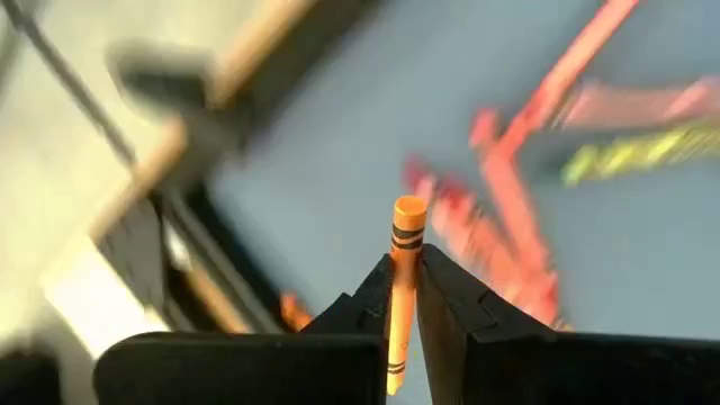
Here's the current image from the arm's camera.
From the camera, how far is the spot at pixel (347, 250) in inches? Leave out the unit.

7.4

Tell which is farther away: the spot at pixel (456, 352) or the spot at pixel (523, 223).

spot at pixel (523, 223)

Determine whether the spot at pixel (519, 102) or the spot at pixel (512, 320) is closer to the camera.

spot at pixel (512, 320)

Can you tell how far the spot at pixel (566, 203) is from the camera in inches? Leave out the unit.

5.9

Please report the distance between the lens and the spot at pixel (446, 117). (Unit: inches) Leave out the unit.

6.2

